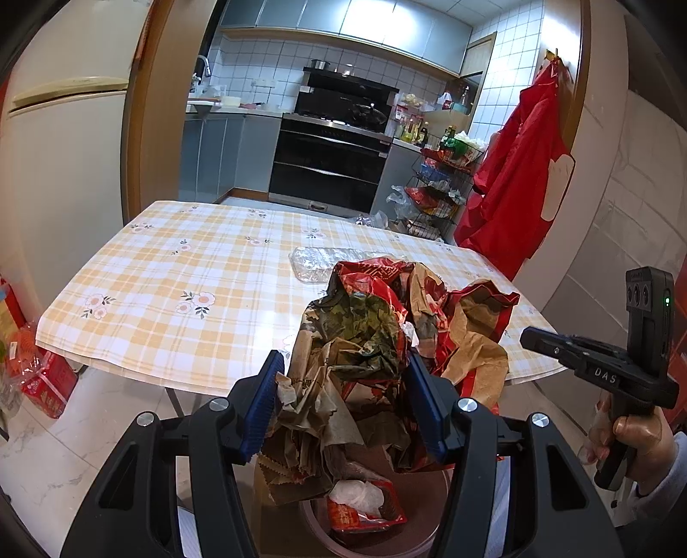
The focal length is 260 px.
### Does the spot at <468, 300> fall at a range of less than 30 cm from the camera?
yes

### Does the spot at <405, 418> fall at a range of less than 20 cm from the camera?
yes

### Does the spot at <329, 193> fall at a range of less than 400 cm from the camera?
yes

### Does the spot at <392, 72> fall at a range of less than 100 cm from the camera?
no

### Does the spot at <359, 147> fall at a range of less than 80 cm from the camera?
no

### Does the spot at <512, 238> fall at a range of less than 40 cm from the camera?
no

